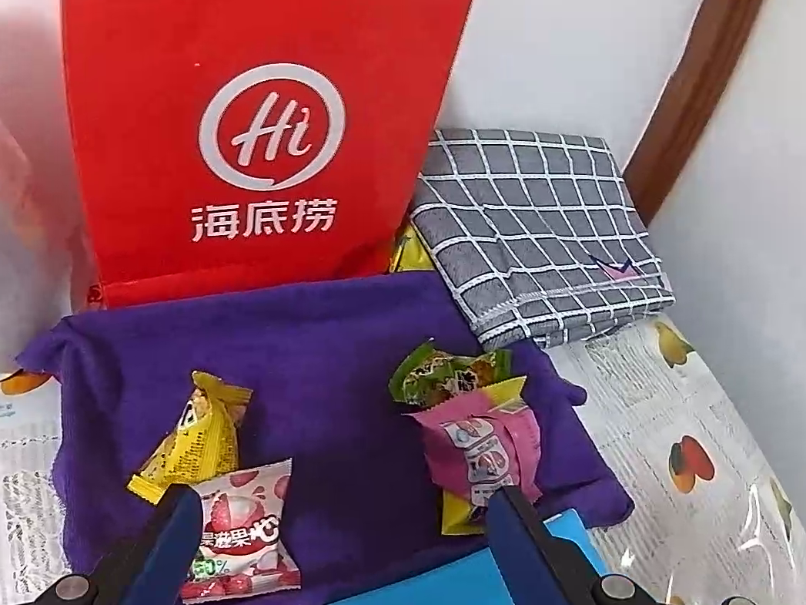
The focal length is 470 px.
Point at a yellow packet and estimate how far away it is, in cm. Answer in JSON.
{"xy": [200, 450], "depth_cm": 23.2}
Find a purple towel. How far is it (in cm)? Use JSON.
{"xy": [320, 349], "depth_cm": 34.7}
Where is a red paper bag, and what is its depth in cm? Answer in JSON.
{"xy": [256, 85], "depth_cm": 21.7}
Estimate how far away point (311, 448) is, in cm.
29.8
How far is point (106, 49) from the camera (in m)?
0.167
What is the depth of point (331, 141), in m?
0.264
